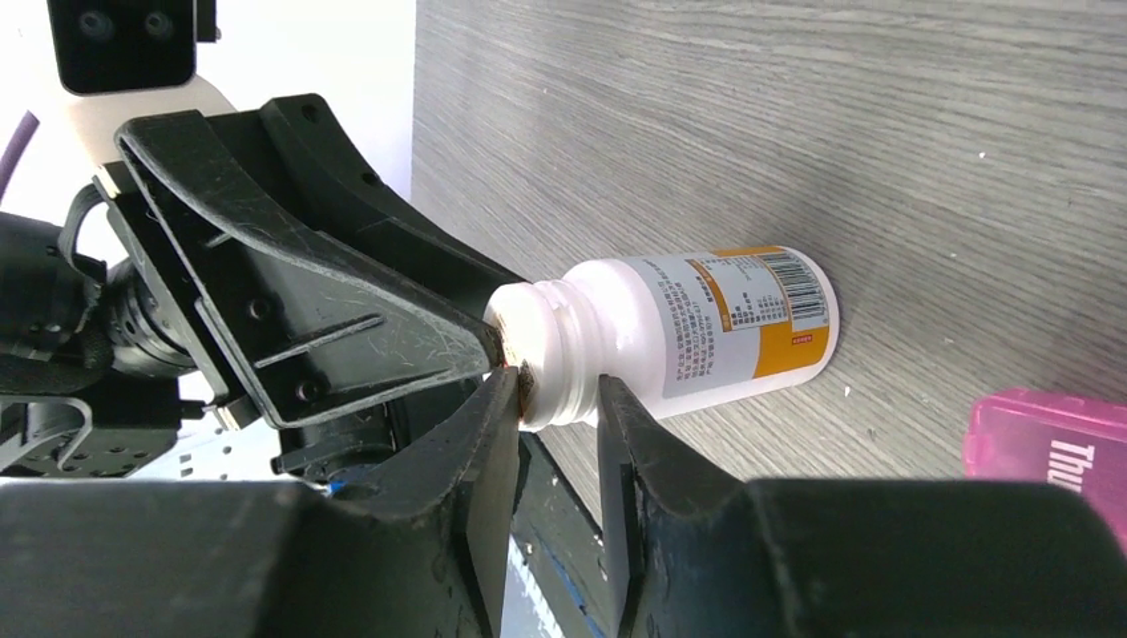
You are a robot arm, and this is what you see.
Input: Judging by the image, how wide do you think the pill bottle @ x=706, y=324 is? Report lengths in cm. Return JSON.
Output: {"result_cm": 4.4}
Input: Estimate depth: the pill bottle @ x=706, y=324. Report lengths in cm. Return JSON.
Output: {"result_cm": 15.6}
